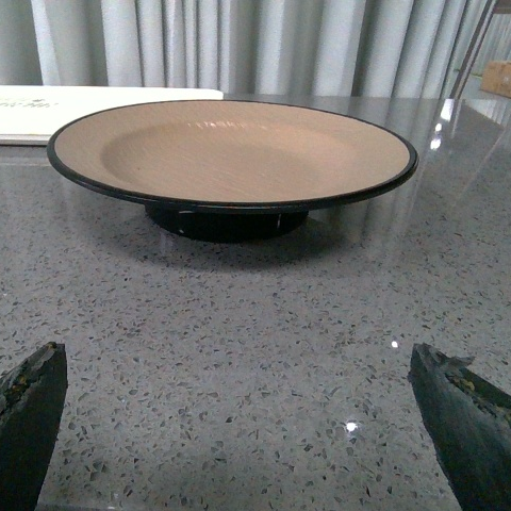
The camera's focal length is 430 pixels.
### Going 5.8 in along the direction the fingers point: short of the round dark plate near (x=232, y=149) still? Reply YES or NO.
YES

### How far does the round dark plate sit to either side of the jaws (inches)?
0.8 in to the right

